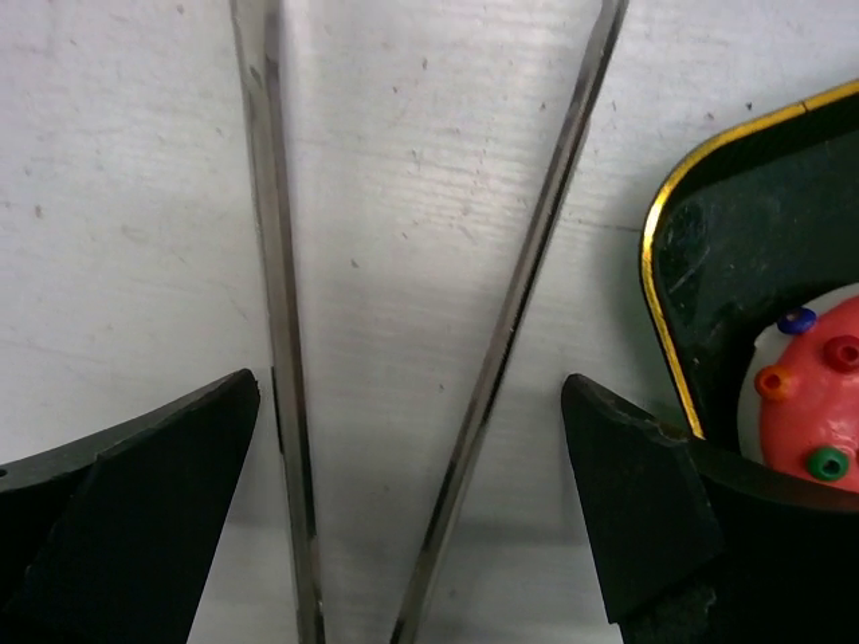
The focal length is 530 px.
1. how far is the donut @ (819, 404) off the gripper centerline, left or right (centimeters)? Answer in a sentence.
Measured left/right from the fingertips, the donut @ (819, 404) sits 9.3 cm to the right.
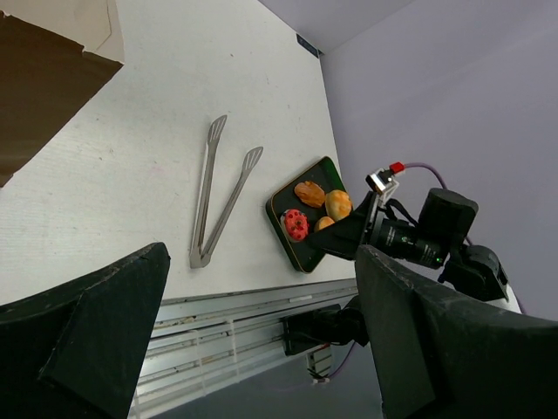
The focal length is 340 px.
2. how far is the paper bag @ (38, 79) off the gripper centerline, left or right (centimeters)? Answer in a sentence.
Measured left/right from the fingertips, the paper bag @ (38, 79) sits 13.0 cm to the left.
